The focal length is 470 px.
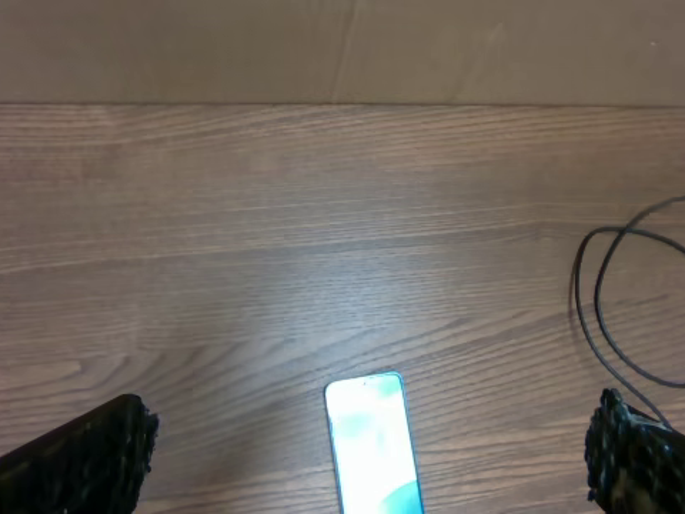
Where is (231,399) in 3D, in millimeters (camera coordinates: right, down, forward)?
(-101, 131, 434)

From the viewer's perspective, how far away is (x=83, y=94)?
1.559 ft

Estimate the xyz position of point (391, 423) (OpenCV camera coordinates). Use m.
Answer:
(0.048, 0.159, 0.440)

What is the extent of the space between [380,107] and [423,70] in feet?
0.23

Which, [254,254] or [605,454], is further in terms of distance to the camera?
[254,254]

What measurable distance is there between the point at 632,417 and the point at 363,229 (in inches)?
16.55

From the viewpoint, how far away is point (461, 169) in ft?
1.75

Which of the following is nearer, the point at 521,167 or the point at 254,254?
the point at 254,254

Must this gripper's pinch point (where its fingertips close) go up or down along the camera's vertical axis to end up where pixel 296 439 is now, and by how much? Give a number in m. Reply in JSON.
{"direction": "down", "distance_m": 0.135}

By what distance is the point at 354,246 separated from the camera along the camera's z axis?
49.0 centimetres

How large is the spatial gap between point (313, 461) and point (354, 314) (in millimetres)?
142

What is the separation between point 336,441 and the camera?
1.413 ft

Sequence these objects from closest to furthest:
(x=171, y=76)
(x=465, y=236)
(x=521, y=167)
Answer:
(x=171, y=76) < (x=465, y=236) < (x=521, y=167)

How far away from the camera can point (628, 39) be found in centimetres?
47.0

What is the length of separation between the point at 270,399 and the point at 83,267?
0.21m

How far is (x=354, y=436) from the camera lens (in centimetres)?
43.4

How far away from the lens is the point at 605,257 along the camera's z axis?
533 mm

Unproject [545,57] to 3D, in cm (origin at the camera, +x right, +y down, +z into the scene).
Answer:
(22.2, -21.7, 48.9)

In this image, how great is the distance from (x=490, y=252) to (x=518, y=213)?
6.3cm

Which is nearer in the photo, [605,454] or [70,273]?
[605,454]

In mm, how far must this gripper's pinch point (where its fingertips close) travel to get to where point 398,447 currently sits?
375

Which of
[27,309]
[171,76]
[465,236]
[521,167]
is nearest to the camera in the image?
[27,309]

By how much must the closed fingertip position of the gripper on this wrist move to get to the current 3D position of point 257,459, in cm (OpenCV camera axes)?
(-8.2, 14.9, 32.9)

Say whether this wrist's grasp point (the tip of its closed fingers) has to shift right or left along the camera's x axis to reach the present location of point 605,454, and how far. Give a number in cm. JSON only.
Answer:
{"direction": "right", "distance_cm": 4.8}

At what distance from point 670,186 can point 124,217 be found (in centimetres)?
65.3

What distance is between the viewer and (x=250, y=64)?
0.46 meters

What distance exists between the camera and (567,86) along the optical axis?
542 mm
